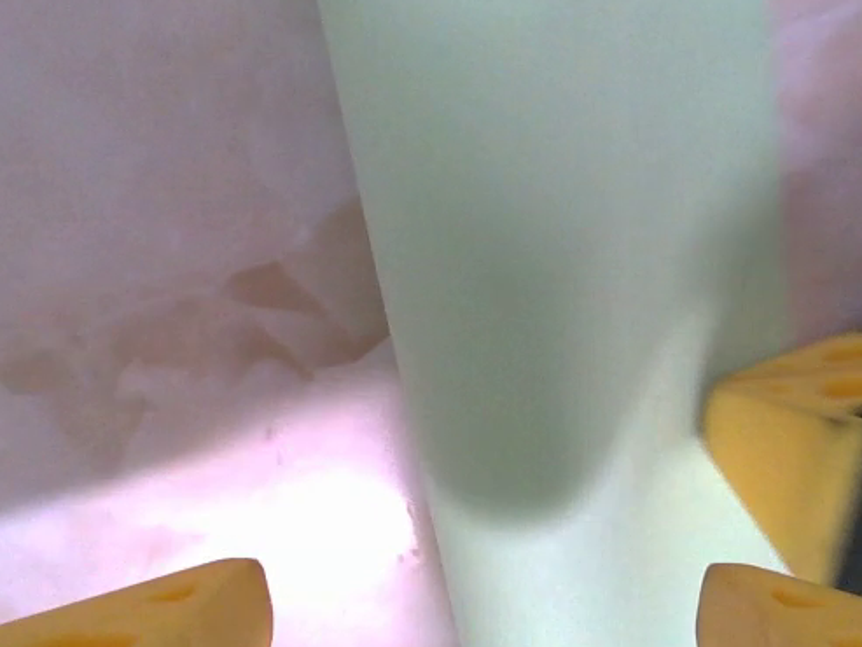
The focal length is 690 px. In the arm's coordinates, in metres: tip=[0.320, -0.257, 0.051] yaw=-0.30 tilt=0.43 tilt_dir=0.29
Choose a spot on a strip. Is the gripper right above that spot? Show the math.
Strip: pixel (542, 184)
Going straight down, the gripper lands at: (411, 485)
Gap right in the image ≈ 0.025 m
Gap up in the image ≈ 0.055 m
Image right, in the arm's axes = (cos(yaw), sin(yaw)) = (cos(-0.30), sin(-0.30)) = (0.955, -0.296)
Image up, in the arm's axes = (-sin(yaw), cos(yaw)) = (0.296, 0.955)
Move = gap right · image right + gap up · image up = 0.025 · (0.955, -0.296) + 0.055 · (0.296, 0.955) = (0.040, 0.045) m
Target = tip + move = (0.320, -0.257) + (0.040, 0.045) = (0.360, -0.212) m
Length of the move = √(0.040² + 0.045²) = 0.060 m
Lined up (within 0.02 m)? 0.060 ≥ 0.02, so no
